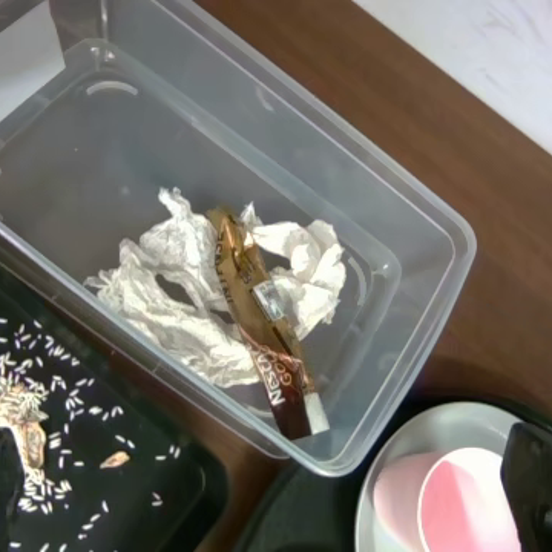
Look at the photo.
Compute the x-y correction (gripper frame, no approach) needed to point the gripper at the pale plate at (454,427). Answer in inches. It's 5.8 in right and 8.0 in down.
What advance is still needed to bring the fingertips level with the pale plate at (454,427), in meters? Approximately 0.226 m.
